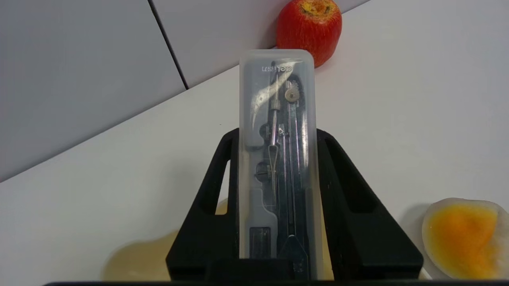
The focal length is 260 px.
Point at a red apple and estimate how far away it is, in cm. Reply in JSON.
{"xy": [310, 21], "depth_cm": 28.0}
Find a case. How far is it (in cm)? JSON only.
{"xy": [280, 225], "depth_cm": 10.8}
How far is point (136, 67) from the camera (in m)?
0.272
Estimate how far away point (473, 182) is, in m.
0.242
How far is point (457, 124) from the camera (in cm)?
27.7
